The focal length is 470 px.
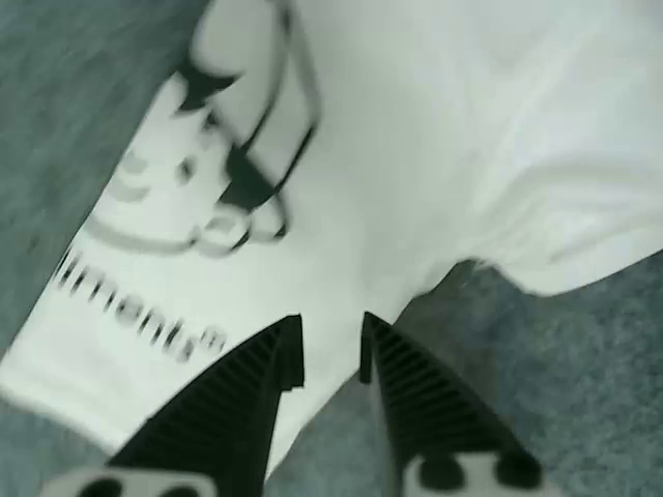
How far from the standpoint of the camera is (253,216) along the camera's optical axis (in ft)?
0.712

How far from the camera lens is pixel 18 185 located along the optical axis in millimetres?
230

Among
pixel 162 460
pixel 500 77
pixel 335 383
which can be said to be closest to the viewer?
pixel 162 460

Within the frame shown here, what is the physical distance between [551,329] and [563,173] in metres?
0.072

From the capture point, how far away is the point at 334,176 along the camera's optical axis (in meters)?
0.209

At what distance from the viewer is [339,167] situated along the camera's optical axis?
0.679ft

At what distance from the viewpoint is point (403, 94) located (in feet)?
0.628

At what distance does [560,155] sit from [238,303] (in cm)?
15.9

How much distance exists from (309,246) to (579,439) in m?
0.162

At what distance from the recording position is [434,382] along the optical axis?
0.101 metres

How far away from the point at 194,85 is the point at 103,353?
14.5 cm

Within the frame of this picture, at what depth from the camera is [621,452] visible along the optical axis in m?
0.228

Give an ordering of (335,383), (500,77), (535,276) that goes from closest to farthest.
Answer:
(500,77) < (535,276) < (335,383)

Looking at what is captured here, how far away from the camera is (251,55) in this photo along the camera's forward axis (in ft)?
0.646

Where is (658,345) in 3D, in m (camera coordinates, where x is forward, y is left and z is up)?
(0.215, -0.151, -0.044)

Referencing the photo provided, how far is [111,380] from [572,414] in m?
0.233

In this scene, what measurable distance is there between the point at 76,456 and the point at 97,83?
7.88 inches

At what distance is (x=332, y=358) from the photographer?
0.228 m

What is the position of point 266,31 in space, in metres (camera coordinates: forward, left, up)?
(0.192, 0.026, 0.089)

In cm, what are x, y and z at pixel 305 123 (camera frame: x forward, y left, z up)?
(20.0, 1.0, 5.4)

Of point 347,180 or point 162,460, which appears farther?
point 347,180

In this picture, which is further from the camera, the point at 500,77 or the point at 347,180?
the point at 347,180
